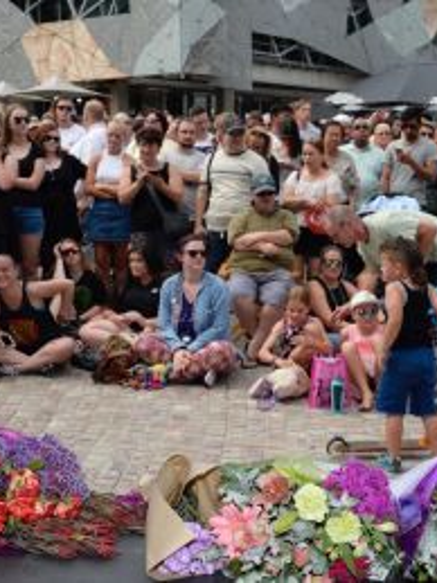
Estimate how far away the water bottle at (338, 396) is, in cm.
718.4
